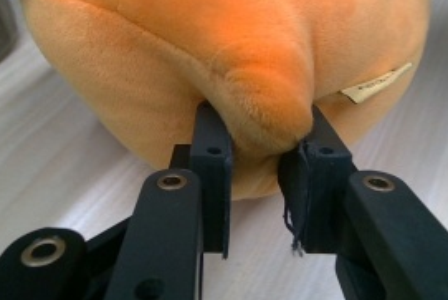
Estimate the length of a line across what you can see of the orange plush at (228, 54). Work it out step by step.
Real span ≈ 12.3 cm
Edges: (43, 54), (420, 54)
Span in the image = 420 - 43 = 377 px
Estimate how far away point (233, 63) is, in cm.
8.1
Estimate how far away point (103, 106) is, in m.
0.11
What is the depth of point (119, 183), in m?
0.15
